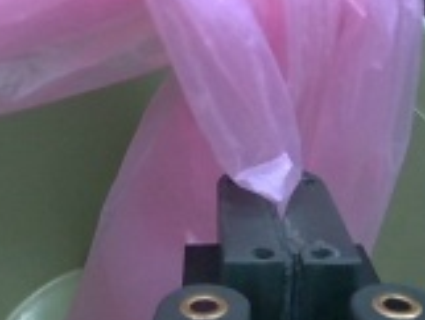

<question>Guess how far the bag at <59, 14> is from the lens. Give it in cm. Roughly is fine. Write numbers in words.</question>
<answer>eleven centimetres</answer>
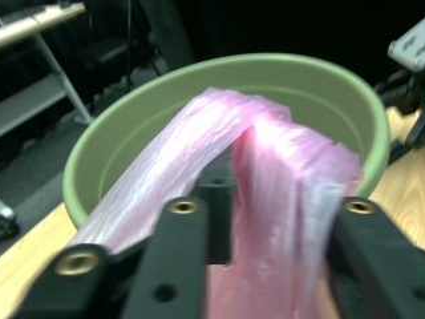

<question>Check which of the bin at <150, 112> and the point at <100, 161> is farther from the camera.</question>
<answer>the bin at <150, 112></answer>
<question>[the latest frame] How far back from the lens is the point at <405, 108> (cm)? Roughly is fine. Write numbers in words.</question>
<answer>thirty-five centimetres</answer>
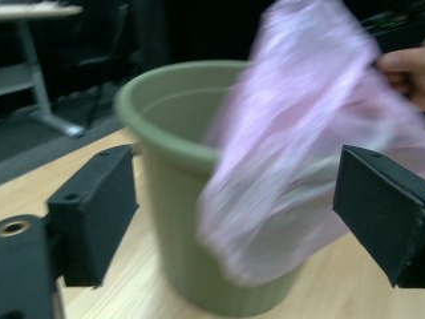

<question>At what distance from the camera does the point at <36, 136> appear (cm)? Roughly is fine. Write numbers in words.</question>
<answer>one hundred eighty-two centimetres</answer>
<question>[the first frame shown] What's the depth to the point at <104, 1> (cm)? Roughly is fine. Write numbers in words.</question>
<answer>eleven centimetres</answer>
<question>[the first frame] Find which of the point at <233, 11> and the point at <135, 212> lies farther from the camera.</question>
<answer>the point at <135, 212></answer>
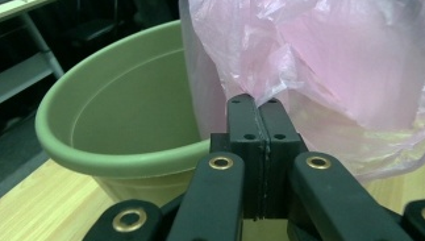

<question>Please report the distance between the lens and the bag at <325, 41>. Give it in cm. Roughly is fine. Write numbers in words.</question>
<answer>twelve centimetres</answer>
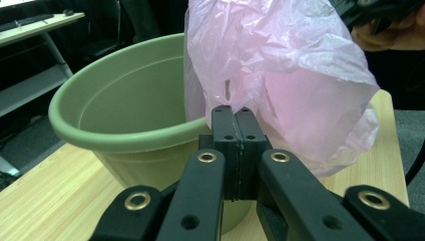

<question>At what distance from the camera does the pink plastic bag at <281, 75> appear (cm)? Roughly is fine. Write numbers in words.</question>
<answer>twelve centimetres</answer>
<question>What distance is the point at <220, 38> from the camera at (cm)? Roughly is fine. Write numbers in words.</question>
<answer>thirteen centimetres</answer>
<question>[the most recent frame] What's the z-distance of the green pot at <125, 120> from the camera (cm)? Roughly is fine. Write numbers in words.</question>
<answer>thirty centimetres</answer>
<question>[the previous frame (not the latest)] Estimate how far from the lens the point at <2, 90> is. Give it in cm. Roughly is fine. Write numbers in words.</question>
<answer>one hundred seventy-nine centimetres</answer>
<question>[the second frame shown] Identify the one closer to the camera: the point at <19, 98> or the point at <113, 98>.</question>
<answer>the point at <19, 98></answer>
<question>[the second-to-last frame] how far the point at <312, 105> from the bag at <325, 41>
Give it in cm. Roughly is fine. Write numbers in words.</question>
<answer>three centimetres</answer>
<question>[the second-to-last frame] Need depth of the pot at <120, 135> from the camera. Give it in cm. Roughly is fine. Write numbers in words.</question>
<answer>thirty centimetres</answer>
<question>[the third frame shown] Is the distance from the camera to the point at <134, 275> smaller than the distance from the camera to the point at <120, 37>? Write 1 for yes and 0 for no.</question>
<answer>1</answer>
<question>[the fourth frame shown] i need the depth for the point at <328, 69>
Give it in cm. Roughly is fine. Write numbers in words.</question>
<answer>twelve centimetres</answer>
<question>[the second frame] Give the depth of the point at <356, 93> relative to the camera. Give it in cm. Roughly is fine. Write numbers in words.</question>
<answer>twenty centimetres</answer>
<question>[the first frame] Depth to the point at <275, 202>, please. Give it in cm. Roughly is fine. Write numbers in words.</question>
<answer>nine centimetres</answer>
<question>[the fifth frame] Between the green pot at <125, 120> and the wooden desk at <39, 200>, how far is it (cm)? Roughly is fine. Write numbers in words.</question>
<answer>twenty-three centimetres</answer>
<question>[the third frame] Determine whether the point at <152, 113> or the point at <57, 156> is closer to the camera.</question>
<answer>the point at <152, 113></answer>
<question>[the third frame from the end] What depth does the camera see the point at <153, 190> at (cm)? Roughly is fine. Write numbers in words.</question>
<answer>twenty-three centimetres</answer>
